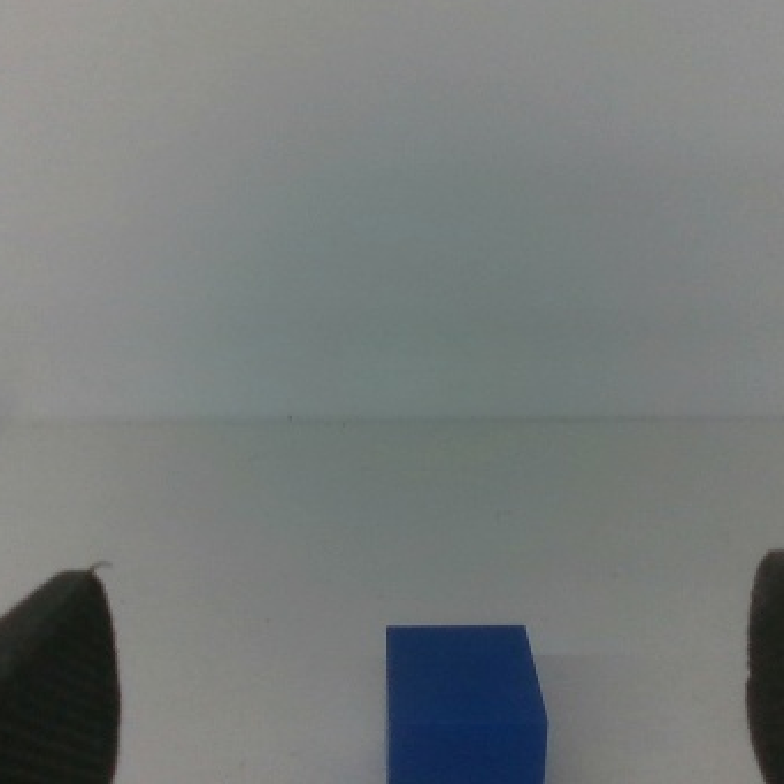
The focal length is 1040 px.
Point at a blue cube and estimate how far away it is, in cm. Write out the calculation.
Position in the image: (467, 711)
Edges: (389, 704), (543, 704)
Apparent span = 543 - 389 = 154 px
Real span ≈ 4.9 cm
Depth = focal length * real span / apparent span = 1040 * 4.9 / 154 = 33.1 cm
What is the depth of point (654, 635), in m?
0.451
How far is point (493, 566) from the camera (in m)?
0.499
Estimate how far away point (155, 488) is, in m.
0.571
